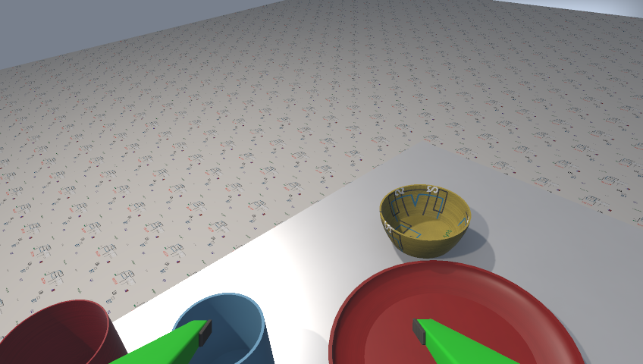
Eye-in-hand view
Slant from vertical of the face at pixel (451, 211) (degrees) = 20
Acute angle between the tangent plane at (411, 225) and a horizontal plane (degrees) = 0
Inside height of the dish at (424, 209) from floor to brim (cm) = 4.2
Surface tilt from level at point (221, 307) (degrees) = 90
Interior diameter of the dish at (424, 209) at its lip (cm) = 10.9
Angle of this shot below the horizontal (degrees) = 35
